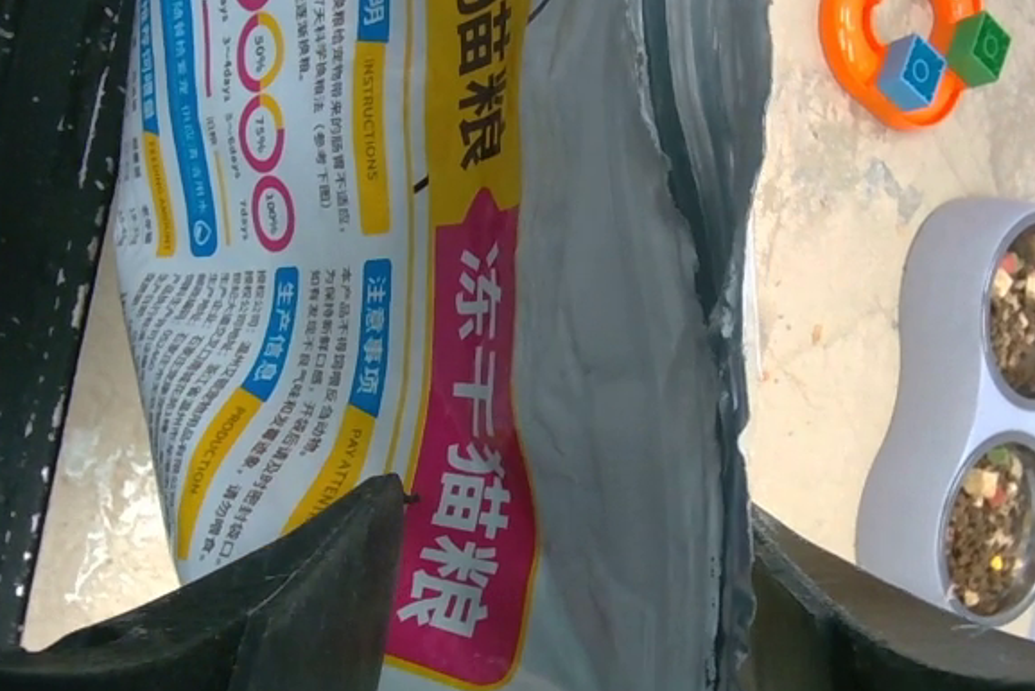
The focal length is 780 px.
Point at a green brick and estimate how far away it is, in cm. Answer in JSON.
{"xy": [978, 45], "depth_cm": 48.8}
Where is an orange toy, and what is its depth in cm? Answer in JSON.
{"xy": [858, 60], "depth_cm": 47.6}
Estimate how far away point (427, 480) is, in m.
0.142
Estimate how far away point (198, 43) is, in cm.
19.0
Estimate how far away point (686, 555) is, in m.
0.097
